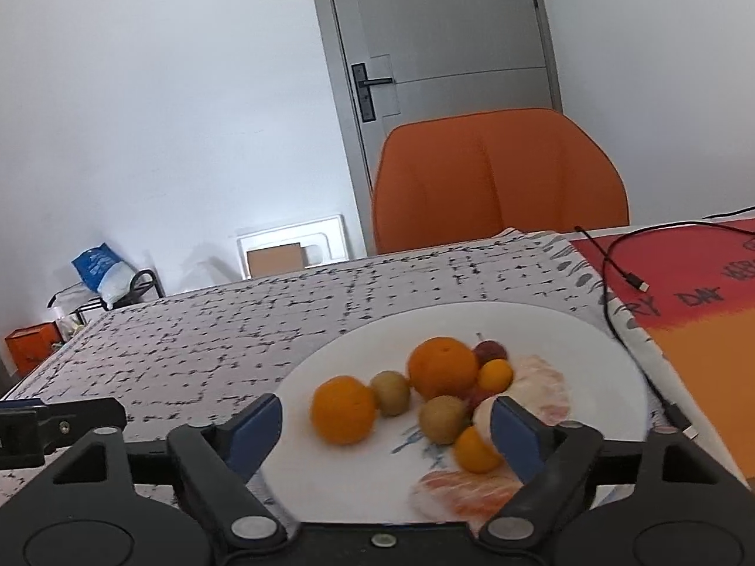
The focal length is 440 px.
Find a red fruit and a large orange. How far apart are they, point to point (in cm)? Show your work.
Red fruit: pixel (487, 350), depth ~ 26.4 cm
Large orange: pixel (441, 366), depth ~ 24.9 cm
Difference in the image plane ~ 3.1 cm
Depth difference = 26.4 - 24.9 = 1.5 cm
Distance = sqrt(difference in the image plane**2 + depth difference**2) = sqrt(3.1**2 + 1.5**2) = 3.4 cm
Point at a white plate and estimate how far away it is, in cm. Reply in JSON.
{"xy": [363, 483], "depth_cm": 21.5}
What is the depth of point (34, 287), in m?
1.906
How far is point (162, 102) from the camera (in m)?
1.565
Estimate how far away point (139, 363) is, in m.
0.398
